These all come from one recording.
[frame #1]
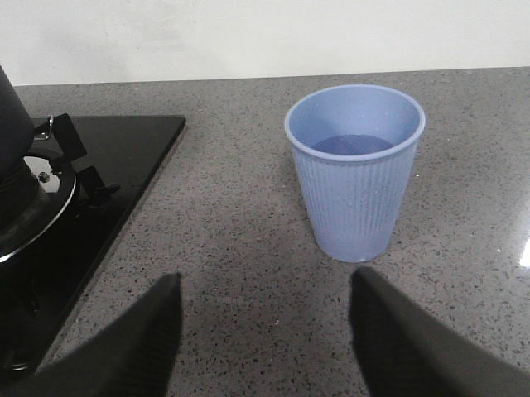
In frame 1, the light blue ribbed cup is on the right.
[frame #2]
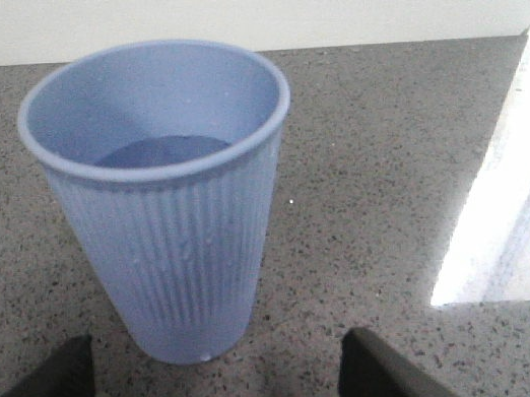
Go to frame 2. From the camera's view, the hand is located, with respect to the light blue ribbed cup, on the right.
